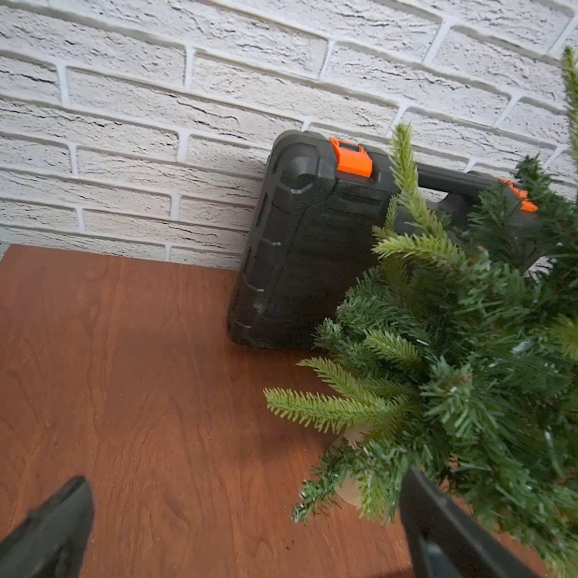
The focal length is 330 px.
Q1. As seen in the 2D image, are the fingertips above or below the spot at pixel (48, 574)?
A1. Above.

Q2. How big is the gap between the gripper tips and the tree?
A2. 8.1 inches.

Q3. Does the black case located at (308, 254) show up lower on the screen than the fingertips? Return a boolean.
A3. False.

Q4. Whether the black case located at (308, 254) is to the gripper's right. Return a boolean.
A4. True

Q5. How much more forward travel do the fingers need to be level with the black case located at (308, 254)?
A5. 10.9 inches.

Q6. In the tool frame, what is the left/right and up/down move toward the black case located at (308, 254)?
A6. Right by 2.6 inches and down by 1.3 inches.

